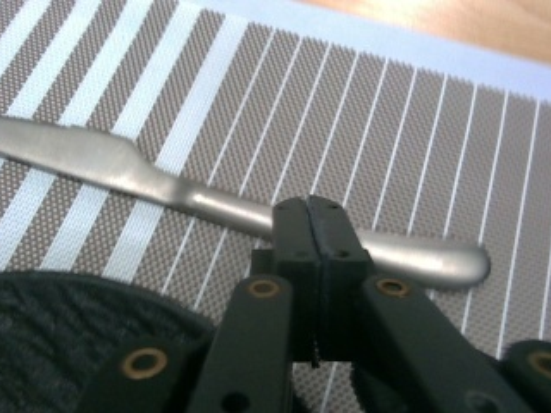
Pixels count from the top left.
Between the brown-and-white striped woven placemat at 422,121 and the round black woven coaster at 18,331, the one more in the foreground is the round black woven coaster.
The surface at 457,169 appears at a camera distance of 14.4cm.
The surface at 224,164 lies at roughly 14.4cm from the camera.
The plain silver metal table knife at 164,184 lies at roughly 13.9cm from the camera.
